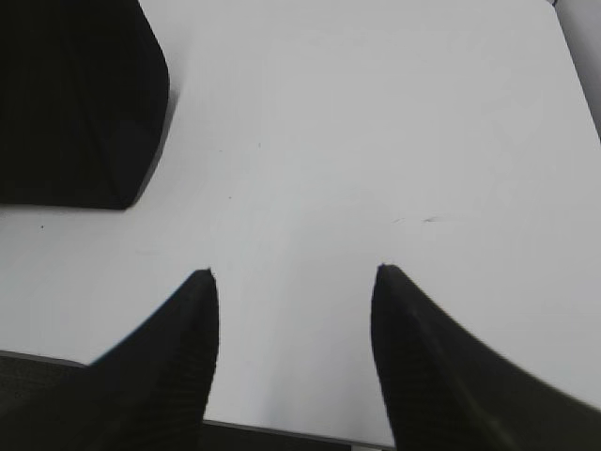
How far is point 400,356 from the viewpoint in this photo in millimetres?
97

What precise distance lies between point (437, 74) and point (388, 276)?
43.8 cm

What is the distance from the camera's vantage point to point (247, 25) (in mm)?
525

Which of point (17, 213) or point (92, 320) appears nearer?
point (92, 320)

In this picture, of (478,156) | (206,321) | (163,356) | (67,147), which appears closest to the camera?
(163,356)

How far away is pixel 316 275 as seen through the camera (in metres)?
0.359

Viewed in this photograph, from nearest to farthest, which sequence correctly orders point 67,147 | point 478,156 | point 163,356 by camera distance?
point 163,356
point 67,147
point 478,156

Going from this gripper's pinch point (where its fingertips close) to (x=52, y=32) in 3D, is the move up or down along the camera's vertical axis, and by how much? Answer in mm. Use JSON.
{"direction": "up", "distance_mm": 134}

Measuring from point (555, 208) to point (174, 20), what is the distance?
1.441 ft

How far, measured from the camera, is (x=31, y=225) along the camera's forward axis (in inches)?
14.54

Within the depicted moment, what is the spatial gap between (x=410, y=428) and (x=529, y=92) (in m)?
0.486

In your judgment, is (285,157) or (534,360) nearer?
(534,360)

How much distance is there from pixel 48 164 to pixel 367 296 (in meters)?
0.257

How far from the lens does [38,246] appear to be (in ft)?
1.178

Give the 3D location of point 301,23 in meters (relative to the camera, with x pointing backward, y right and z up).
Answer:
(-0.534, -0.001, 0.213)

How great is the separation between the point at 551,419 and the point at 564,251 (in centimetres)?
37.5

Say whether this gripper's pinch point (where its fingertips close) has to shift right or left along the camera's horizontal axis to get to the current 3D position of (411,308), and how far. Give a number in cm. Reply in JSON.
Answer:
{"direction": "right", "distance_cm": 2.4}

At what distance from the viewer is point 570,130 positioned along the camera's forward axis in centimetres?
46.6

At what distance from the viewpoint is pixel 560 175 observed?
432mm

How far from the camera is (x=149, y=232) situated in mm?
372

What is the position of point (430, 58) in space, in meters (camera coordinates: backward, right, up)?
(-0.514, 0.142, 0.166)

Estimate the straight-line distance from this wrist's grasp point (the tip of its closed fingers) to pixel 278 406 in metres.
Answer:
0.213

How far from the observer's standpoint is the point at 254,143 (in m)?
0.430

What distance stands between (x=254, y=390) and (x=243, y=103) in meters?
0.271

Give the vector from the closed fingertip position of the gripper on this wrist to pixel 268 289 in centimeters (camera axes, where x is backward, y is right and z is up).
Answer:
(-22.9, -2.5, -3.6)

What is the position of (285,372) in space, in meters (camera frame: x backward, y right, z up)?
(-0.317, -0.012, -0.113)

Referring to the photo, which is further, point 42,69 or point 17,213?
point 17,213
